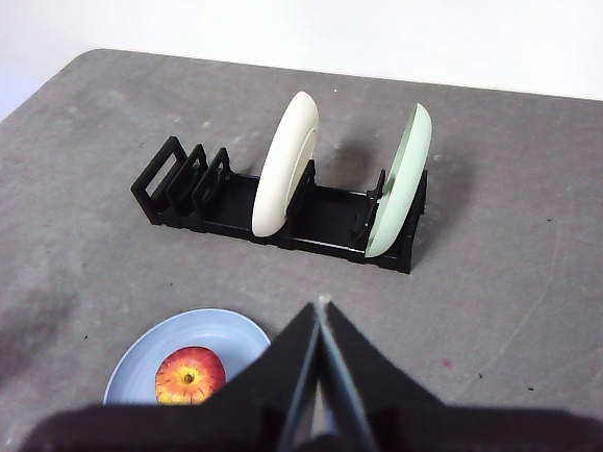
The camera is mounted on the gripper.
[request] So how far is the rack @ <324, 226> from the white plate @ <284, 179>? Round it.
[reply] 6 inches
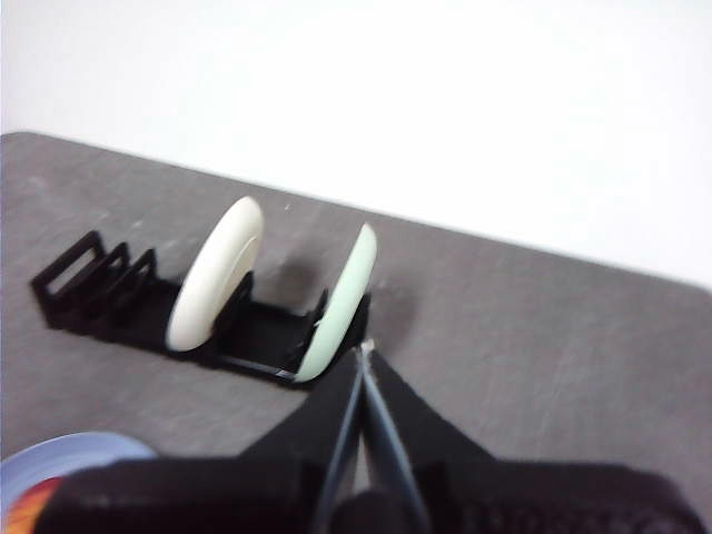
[request] So how far is the cream plate @ <217, 272> from the rack @ <134, 295>? Round it.
[reply] 9 inches
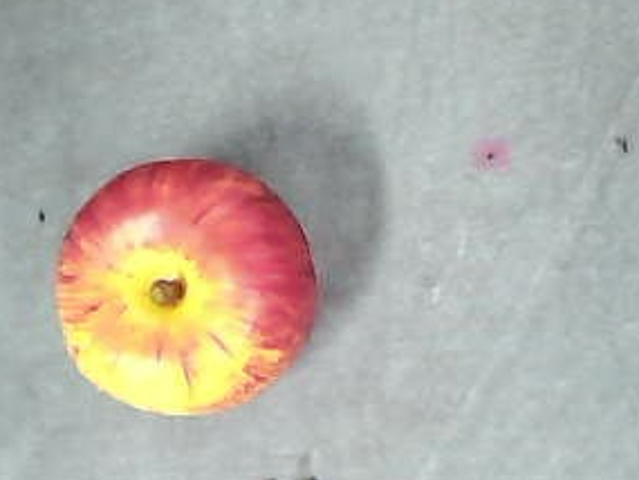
[request] So how far is the spot at pixel <149, 50> from the apple @ <184, 283>? Round it.
[reply] 4 inches
